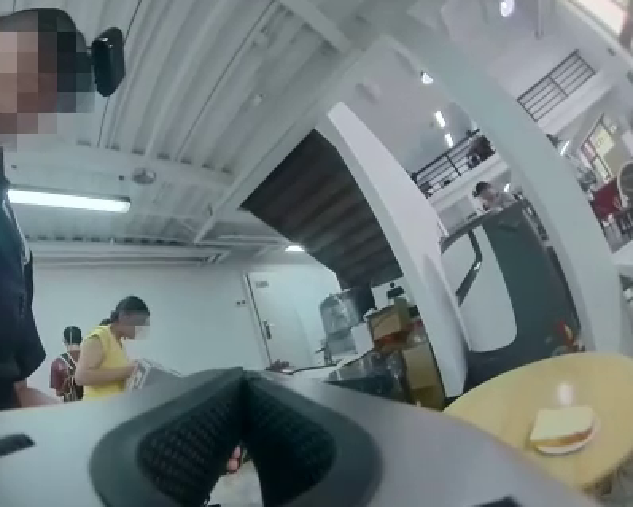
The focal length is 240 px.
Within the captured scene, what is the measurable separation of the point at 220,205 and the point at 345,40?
188.2cm

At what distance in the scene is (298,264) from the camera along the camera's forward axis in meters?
5.065

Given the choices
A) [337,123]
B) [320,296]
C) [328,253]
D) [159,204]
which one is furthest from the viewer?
[320,296]

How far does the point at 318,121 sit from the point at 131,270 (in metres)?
2.908

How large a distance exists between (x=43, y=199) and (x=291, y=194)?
2.398 metres

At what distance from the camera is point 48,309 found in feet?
5.283

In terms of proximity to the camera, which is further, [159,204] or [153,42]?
[159,204]

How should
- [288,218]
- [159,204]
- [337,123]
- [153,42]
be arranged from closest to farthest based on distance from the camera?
[153,42] < [337,123] < [159,204] < [288,218]

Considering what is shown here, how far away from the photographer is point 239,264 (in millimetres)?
3967

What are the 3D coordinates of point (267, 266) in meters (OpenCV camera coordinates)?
(-0.891, 0.240, 4.434)

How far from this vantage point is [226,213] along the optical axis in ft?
8.471

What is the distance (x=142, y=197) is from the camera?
6.596ft

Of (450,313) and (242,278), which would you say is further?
(242,278)

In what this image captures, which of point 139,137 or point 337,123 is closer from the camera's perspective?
point 139,137

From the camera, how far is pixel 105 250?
2152mm

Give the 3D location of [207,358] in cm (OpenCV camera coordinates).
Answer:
(-142.0, 147.0, 289.9)

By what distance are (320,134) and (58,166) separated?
232.5 centimetres

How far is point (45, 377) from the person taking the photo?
1348 millimetres

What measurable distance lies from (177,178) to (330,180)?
1554 mm

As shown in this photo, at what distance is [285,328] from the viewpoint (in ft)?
13.524

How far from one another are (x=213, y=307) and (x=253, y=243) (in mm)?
1142

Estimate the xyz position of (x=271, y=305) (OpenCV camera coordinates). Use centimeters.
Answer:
(-76.0, 91.9, 409.1)

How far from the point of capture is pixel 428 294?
57.75 inches
